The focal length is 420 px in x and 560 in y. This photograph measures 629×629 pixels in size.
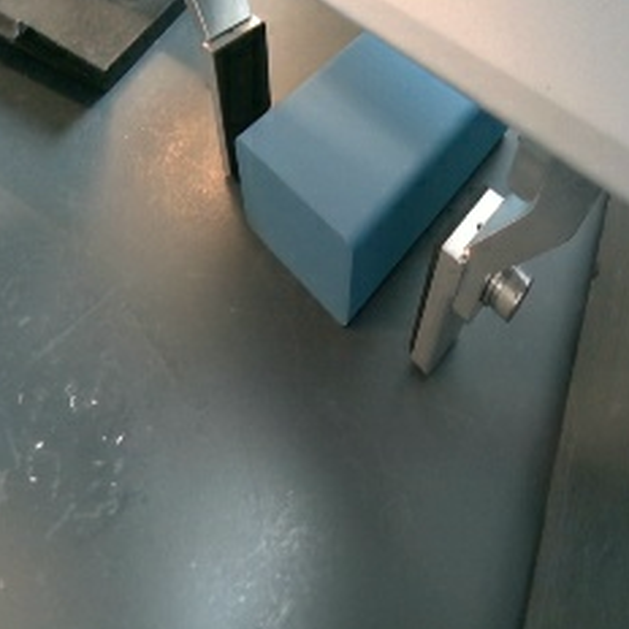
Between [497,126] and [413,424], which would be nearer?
[413,424]

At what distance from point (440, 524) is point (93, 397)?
106mm

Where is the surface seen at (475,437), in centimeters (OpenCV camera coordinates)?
(4.6, 2.7, 12.2)

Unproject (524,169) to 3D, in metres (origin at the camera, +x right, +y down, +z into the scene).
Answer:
(0.045, -0.023, 0.091)

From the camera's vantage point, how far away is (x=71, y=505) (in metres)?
0.12

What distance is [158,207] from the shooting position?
6.36 inches

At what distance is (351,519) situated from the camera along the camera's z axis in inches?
4.46

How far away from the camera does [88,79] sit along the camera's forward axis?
0.19 metres

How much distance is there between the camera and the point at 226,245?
153 mm

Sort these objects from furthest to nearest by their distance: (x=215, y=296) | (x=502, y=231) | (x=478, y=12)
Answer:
(x=215, y=296) > (x=502, y=231) > (x=478, y=12)

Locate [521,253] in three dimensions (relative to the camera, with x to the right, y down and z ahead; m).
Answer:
(0.046, -0.010, 0.095)

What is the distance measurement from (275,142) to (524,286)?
0.08m

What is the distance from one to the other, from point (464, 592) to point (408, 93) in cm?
11.9

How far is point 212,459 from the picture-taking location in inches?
4.75

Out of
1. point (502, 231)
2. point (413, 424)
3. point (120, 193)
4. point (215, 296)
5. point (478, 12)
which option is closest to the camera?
point (478, 12)

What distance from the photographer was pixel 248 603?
105 millimetres

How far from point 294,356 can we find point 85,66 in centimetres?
13.7

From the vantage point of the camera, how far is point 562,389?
128mm

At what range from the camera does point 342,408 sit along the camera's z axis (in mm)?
127

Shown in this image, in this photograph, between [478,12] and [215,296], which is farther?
[215,296]

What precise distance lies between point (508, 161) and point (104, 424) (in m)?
0.16

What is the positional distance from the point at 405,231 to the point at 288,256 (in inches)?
1.50

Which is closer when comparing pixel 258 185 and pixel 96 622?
pixel 96 622
